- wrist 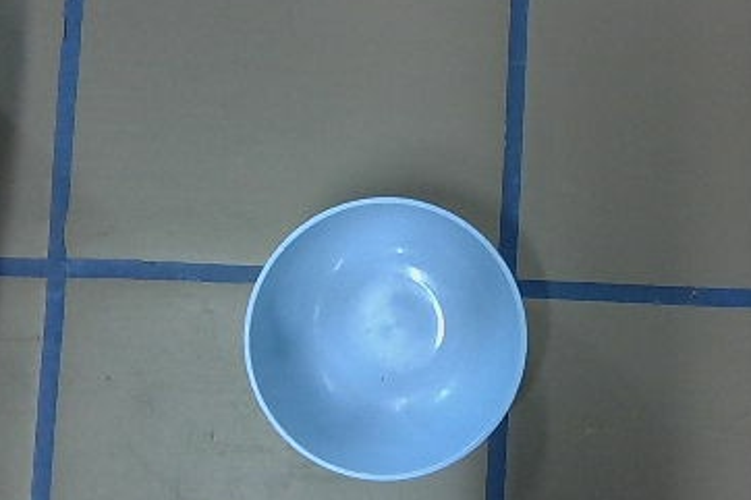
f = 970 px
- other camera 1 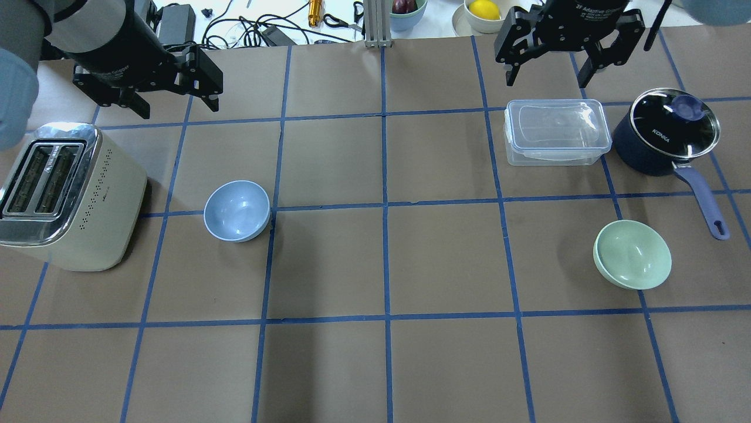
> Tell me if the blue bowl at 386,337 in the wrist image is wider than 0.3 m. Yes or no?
No.
